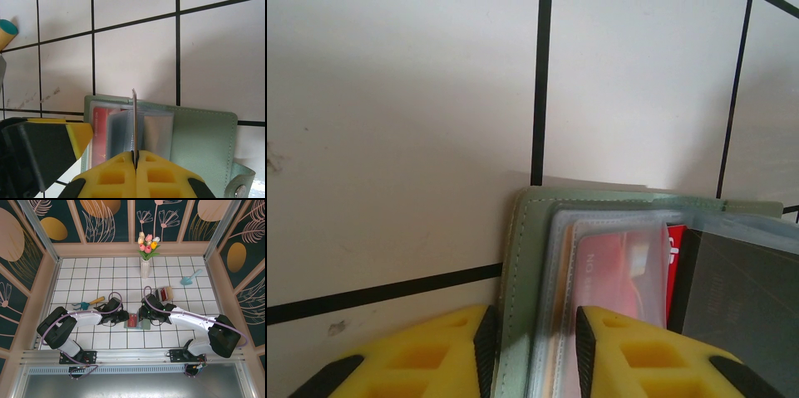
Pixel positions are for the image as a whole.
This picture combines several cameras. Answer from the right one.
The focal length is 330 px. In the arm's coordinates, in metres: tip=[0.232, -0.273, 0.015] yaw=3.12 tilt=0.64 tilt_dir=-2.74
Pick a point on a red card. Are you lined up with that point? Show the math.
Red card: at (624, 265)
Where the gripper would land, going straight down: (535, 319)
Offset right in the image ≈ 0.033 m
Offset up in the image ≈ 0.010 m
Image right, in the arm's axes = (cos(yaw), sin(yaw)) = (cos(3.12), sin(3.12)) = (-1.000, 0.022)
Image up, in the arm's axes = (-sin(yaw), cos(yaw)) = (-0.022, -1.000)
Move = offset right · image right + offset up · image up = 0.033 · (-1.000, 0.022) + 0.010 · (-0.022, -1.000) = (-0.033, -0.009) m
Target = tip + move = (0.232, -0.273) + (-0.033, -0.009) = (0.199, -0.282) m
Length of the move = √((-0.033)² + (-0.009)²) = 0.034 m
Lined up (within 0.02 m)? 0.034 ≥ 0.02, so no
